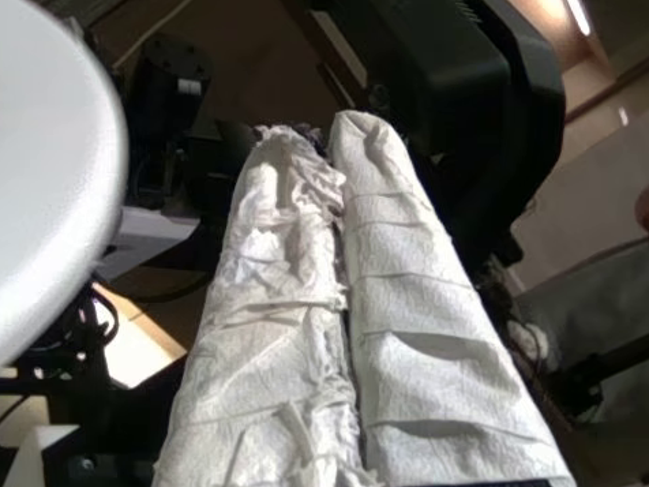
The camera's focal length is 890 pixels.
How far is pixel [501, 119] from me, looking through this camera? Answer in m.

About 0.229 m.

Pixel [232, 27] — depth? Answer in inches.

About 52.5 in.

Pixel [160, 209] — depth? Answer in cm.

About 65.5 cm.

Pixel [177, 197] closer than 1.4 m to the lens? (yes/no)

Yes.

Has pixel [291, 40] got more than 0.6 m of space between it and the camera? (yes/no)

Yes.

